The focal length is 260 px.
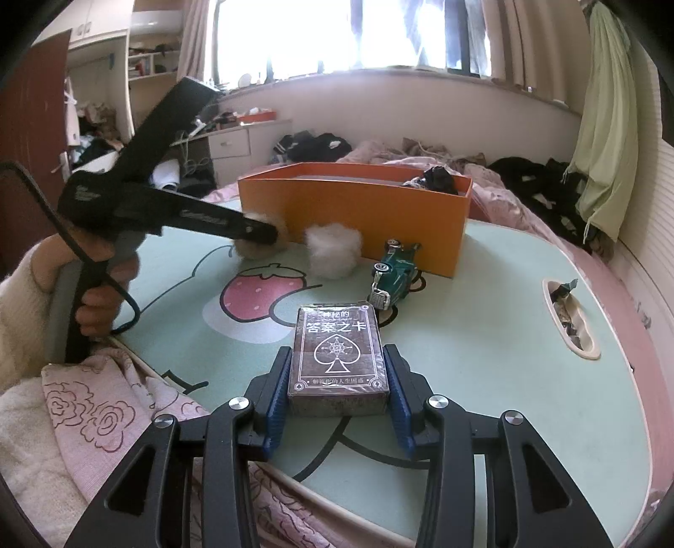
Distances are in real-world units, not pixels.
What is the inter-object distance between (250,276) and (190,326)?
70mm

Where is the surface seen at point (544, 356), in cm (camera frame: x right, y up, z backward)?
(13.9, -4.7, -12.9)

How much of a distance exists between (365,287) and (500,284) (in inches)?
4.82

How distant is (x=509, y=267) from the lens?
0.222 m

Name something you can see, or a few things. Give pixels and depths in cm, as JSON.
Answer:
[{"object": "dark red card box", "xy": [337, 354], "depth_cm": 11.3}, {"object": "mint-green table", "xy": [484, 358], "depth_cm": 13.5}]

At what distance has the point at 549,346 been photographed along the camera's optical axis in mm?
135

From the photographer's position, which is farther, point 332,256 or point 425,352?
point 332,256

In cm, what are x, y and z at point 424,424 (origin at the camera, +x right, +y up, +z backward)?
(2.7, -4.4, -7.1)

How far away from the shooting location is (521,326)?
0.504 ft

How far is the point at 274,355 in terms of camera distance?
14.3cm

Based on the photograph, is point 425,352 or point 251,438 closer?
point 251,438

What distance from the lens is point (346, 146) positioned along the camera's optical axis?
117.2cm

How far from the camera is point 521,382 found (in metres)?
0.116

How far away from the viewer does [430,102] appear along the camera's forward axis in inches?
37.42

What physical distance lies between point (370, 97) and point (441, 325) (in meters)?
1.273

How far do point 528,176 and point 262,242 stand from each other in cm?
126.2

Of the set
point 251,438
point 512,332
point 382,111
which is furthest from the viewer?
point 382,111

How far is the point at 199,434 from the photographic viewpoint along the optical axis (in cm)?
6.2
